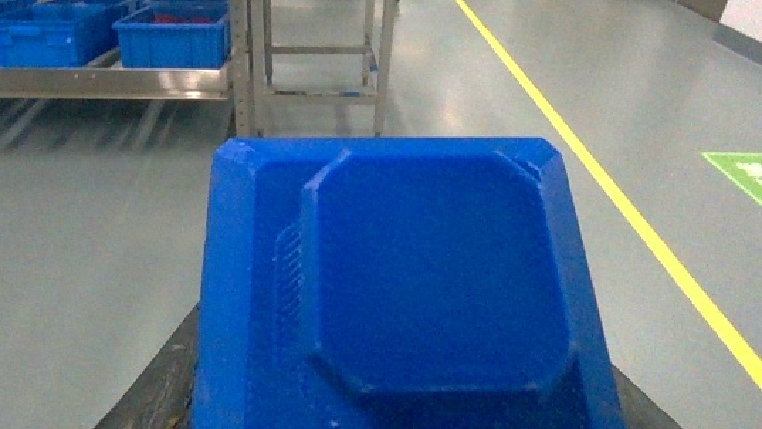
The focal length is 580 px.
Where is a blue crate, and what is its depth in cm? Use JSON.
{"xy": [151, 46], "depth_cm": 193.9}
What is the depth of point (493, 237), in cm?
6.5
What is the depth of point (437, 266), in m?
0.064
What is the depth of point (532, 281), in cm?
6.3
